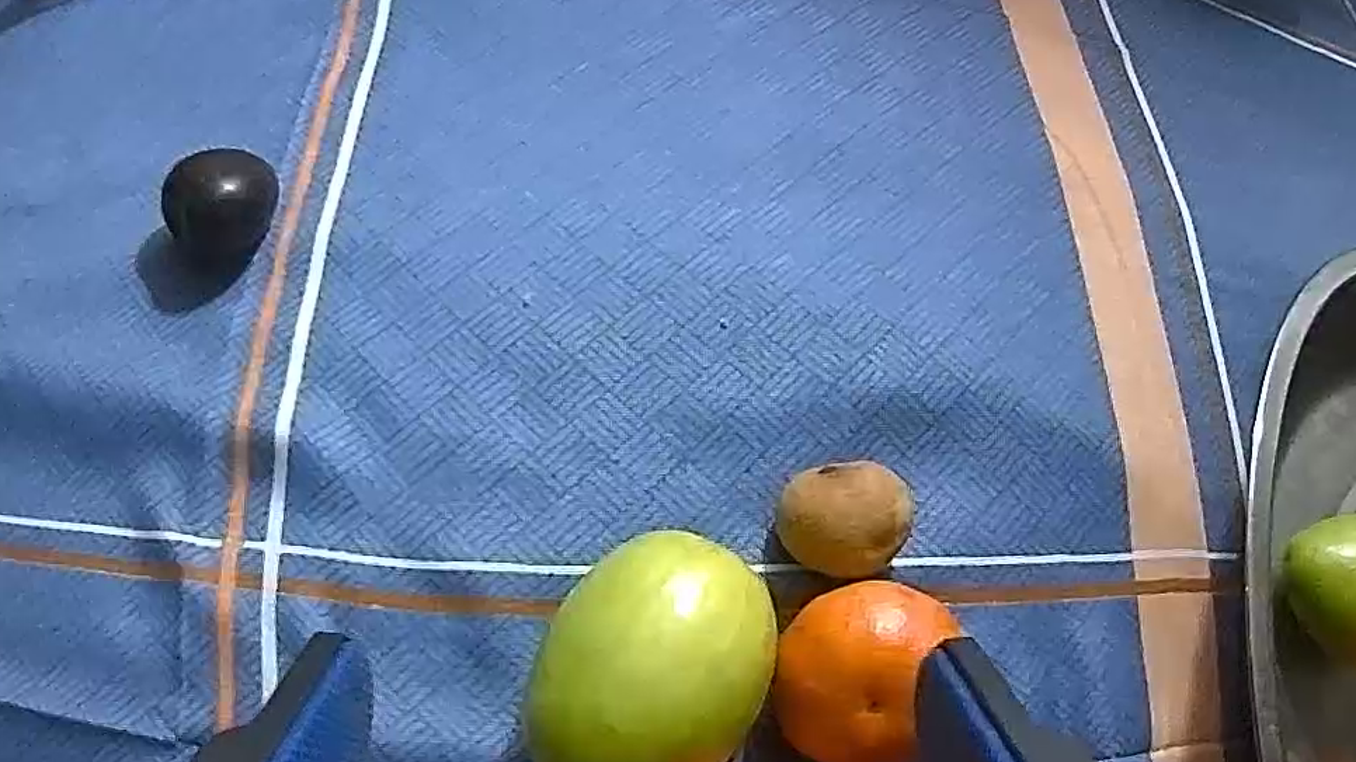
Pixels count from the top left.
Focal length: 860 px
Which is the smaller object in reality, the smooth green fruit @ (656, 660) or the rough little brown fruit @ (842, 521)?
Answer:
the rough little brown fruit
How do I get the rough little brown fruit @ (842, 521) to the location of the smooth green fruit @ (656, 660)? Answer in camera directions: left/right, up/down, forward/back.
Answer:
3.6 centimeters to the left / 1.8 centimeters down / 2.6 centimeters back
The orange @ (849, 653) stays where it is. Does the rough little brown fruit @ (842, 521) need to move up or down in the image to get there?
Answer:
down
